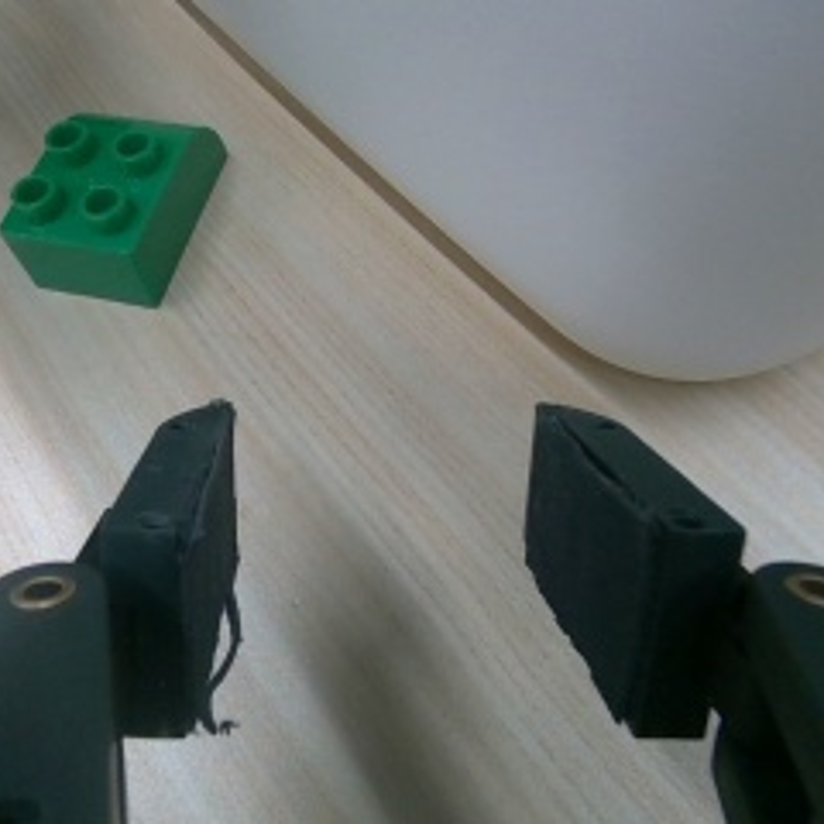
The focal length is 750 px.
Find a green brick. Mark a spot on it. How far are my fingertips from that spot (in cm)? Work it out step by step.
Where the fingertips would meet: at (376, 469), depth ≈ 11.2 cm
Green brick: at (97, 221), depth ≈ 14.8 cm
Forward = object depth - fingertip depth = 14.8 - 11.2 = 3.6 cm
Right of the fingertips ≈ -5.2 cm
Down from the fingertips ≈ -4.7 cm
Total distance = √(forward² + right² + down²) = √(3.6² + (-5.2)² + (-4.7)²) = 7.9 cm
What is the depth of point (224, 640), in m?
0.13
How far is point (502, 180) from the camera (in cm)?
12.3
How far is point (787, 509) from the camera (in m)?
0.13
